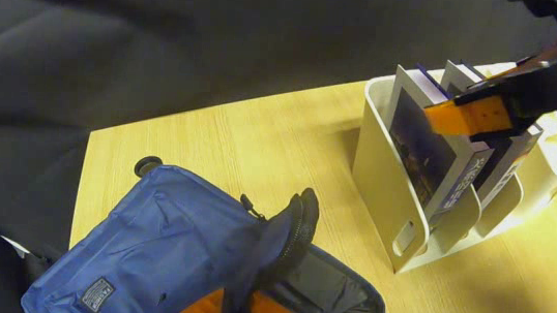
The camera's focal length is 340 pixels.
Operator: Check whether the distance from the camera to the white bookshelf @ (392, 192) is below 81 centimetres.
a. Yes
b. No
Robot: a
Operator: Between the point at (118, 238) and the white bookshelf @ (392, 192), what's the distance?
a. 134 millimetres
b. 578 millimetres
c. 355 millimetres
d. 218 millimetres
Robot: c
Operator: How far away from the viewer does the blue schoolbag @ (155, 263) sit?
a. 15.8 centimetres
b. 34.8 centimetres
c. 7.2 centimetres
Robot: b
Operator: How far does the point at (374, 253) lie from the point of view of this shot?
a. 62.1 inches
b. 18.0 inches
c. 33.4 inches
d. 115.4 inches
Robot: b
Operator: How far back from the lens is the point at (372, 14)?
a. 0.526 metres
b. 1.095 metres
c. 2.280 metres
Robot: a
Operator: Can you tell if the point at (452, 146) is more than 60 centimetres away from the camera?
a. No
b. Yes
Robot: a
